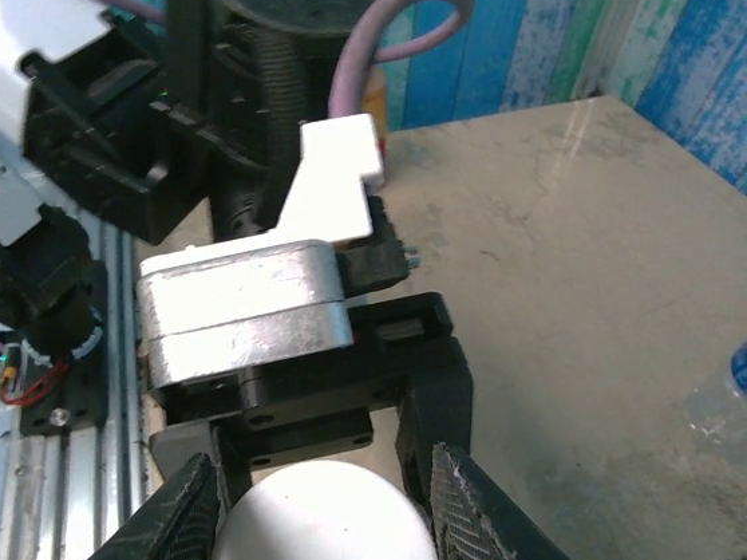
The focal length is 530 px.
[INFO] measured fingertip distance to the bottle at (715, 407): 435 mm
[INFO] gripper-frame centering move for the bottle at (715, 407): right by 302 mm / down by 188 mm
